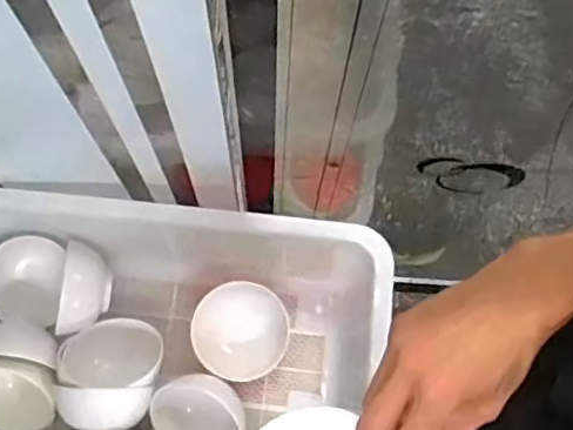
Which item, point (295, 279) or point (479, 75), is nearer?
point (295, 279)

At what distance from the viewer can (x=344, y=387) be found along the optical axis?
86.9 centimetres

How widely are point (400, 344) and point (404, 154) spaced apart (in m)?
1.24

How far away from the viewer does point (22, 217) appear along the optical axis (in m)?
0.80

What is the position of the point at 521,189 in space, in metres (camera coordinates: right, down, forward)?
(0.581, -0.062, 1.649)

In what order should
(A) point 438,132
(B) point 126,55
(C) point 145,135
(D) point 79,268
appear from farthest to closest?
(A) point 438,132 → (D) point 79,268 → (C) point 145,135 → (B) point 126,55

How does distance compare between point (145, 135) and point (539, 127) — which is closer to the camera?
point (145, 135)

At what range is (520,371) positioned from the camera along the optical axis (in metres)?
0.40

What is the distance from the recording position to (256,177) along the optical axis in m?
0.91

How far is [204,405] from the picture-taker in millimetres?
825

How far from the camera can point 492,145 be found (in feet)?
5.73

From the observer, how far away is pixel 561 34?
1863 millimetres

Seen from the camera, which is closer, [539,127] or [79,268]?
[79,268]

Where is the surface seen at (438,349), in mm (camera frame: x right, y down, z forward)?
(93, 82, 406)

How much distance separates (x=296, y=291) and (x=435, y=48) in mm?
1117

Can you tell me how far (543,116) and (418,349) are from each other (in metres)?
1.56

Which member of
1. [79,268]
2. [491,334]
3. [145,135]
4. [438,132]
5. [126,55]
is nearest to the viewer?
[491,334]

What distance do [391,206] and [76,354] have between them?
3.203ft

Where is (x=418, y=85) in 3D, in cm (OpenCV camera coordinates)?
(34.8, -34.3, 174.9)

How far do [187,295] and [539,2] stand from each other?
4.869 feet

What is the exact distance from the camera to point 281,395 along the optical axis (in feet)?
2.81

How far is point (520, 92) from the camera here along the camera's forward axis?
1.80m

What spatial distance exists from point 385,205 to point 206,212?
0.92m
